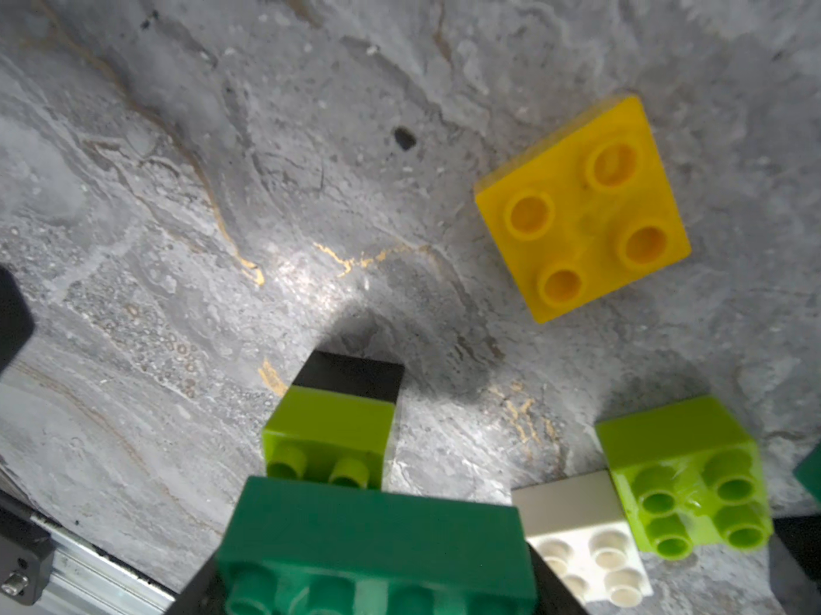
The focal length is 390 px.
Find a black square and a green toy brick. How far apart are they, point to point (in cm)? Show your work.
Black square: at (351, 378), depth ≈ 11.4 cm
Green toy brick: at (373, 527), depth ≈ 7.7 cm
Difference in the image plane ≈ 2.5 cm
Depth difference = 11.4 − 7.7 = 3.7 cm
Straight-line distance = √(difference in the image plane² + depth difference²) = √(2.5² + 3.7²) = 4.5 cm
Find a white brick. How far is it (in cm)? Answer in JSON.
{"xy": [584, 546], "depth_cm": 11.9}
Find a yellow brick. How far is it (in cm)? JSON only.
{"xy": [584, 209], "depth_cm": 7.9}
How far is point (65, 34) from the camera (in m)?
0.099
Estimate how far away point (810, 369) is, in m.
0.101
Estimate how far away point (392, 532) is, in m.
0.076
